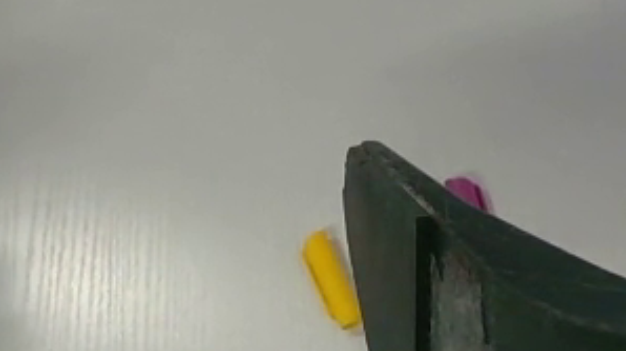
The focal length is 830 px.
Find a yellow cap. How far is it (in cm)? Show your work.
Position in the image: (322, 261)
Edge pixels: (313, 235), (350, 326)
Size in pixels = √((350 - 313)² + (326 - 235)²) = 98 px
Actual size ≈ 4.1 cm
Distance = focal length × actual size / size in pixels = 830 × 4.1 / 98 = 34.7 cm
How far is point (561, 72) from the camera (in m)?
0.367
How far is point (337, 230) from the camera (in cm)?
36.9
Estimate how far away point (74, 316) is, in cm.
39.2
